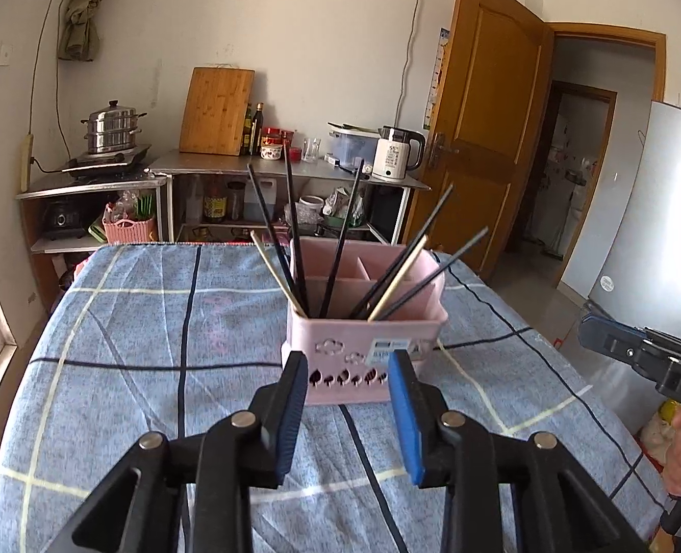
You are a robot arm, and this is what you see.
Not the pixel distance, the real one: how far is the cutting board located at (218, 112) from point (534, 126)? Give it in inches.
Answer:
My estimate is 69.3in.
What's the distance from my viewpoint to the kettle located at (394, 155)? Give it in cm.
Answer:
That's 124.2cm.
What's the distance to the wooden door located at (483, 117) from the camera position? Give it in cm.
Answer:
I'd say 135.7cm.
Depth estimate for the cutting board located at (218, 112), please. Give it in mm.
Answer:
1254mm.
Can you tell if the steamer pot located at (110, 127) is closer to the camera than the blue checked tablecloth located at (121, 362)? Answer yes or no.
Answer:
no
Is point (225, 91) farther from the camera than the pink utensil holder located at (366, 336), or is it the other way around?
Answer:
Point (225, 91) is deeper.
